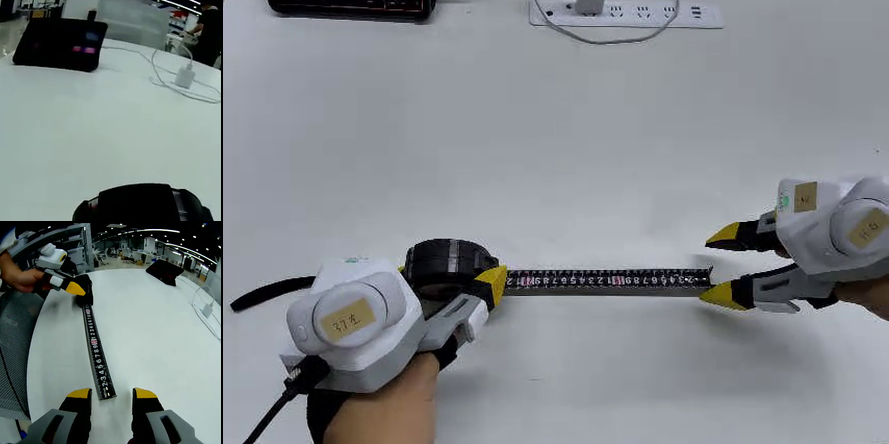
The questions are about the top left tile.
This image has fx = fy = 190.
Seen from the camera, the spot at column 106, row 70 lies at a depth of 49 centimeters.
Comparing the spot at column 152, row 17 with the spot at column 174, row 14, the nearer to the camera is the spot at column 152, row 17.
By my estimate, the spot at column 198, row 102 is 43 centimeters from the camera.
A straight line from the spot at column 136, row 51 to the spot at column 107, row 39 would be 21 centimeters long.
The estimated depth of the spot at column 107, row 39 from the camera is 94 centimeters.
The depth gap between the spot at column 136, row 51 and the farther spot at column 70, row 10 is 337 centimeters.
